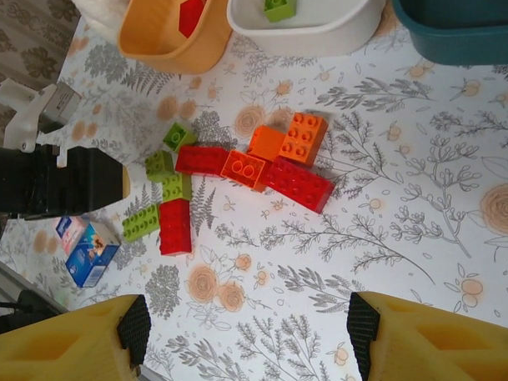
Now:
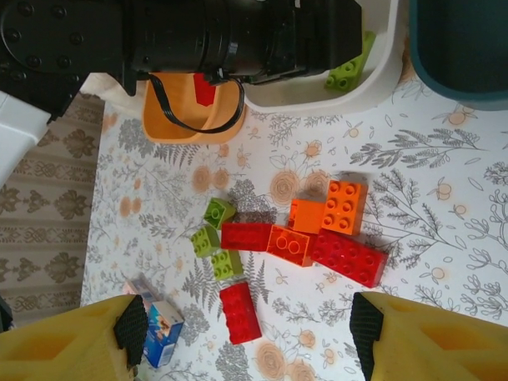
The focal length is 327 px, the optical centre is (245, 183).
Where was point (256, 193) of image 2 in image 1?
[220, 125]
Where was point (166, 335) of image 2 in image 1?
[98, 254]
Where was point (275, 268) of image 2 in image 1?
[225, 195]
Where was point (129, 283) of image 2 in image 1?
hidden
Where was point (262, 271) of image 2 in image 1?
[211, 198]
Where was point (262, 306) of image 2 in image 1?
[204, 231]
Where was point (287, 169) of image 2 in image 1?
[255, 104]
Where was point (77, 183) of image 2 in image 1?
hidden
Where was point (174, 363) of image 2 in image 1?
[101, 286]
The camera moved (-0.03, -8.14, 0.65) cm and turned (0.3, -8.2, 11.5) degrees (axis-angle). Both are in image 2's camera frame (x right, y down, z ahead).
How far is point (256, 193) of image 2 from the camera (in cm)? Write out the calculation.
Same point in image 1: (220, 125)
Lens distortion: small
With the camera's turn undone = (220, 125) rotated by (-0.3, 8.2, -11.5) degrees = (256, 128)
Parallax in y = 128 - 193 = -65 px
Pixels from centre = 128 - 183 = -55 px
Depth = (focal length * move down - pixels from centre * move ahead) / parallax = (327 * (-8.14) - (-55) * 0.65) / (-65) = (-2661.78 - (-35.75)) / (-65) = -2626.03 / (-65) = 40.4 cm
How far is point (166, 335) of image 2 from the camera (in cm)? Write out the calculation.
Same point in image 1: (98, 254)
Lens distortion: small
With the camera's turn undone = (98, 254) rotated by (-0.3, 8.2, -11.5) degrees = (167, 274)
Parallax in y = 274 - 335 = -61 px
Pixels from centre = 274 - 183 = 91 px
Depth = (focal length * move down - pixels from centre * move ahead) / parallax = (327 * (-8.14) - 91 * 0.65) / (-61) = (-2661.78 - 59.15) / (-61) = -2720.93 / (-61) = 44.6 cm
